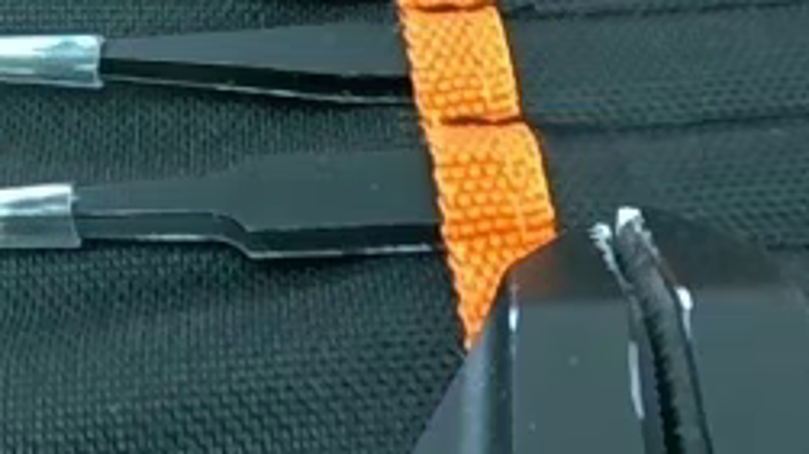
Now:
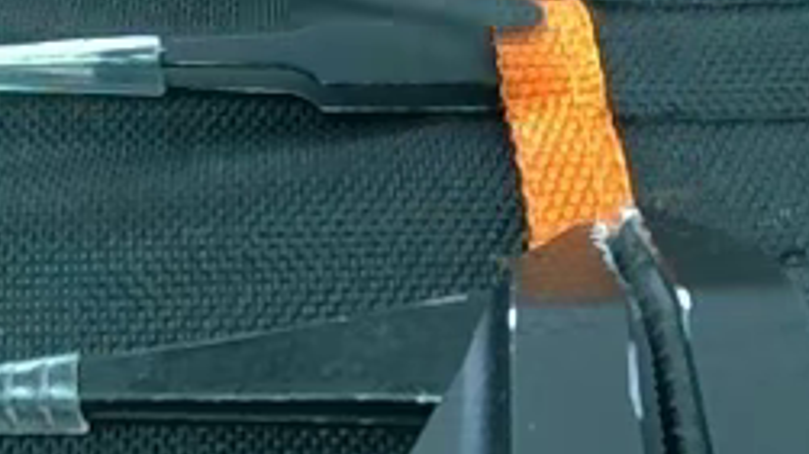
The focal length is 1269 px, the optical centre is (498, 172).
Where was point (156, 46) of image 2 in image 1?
[69, 195]
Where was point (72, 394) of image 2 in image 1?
out of view
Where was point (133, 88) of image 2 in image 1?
[47, 240]
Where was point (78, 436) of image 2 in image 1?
out of view
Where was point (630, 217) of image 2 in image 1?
on the gripper
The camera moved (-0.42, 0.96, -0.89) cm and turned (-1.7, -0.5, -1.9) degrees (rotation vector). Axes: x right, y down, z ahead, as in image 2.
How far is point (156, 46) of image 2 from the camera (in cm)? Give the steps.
Match in image 1: (69, 195)
Lens distortion: small
Without the rotation = (69, 195) rotated by (1.7, 0.5, 1.9) degrees = (81, 143)
Disparity in y = 143 - 46 = 97 px
Pixels from centre = 143 - 172 = -29 px
Depth = (focal length * move down - pixels from centre * move ahead) / disparity = (1269 * 0.96 - (-29) * (-0.89)) / 97 = (1218.24 - 25.81) / 97 = 1192.43 / 97 = 12.3 cm
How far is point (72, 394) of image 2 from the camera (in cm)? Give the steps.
Match in image 1: out of view, so can't triangulate
Depth by eye ~ 10.2 cm
